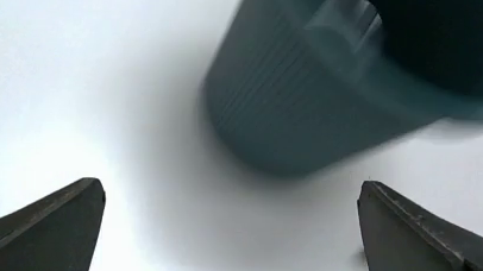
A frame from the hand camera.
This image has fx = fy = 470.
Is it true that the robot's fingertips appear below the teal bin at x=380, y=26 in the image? yes
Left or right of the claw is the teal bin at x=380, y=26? right
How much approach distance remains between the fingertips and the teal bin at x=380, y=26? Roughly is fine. roughly 12 inches
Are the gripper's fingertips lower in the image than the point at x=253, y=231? no
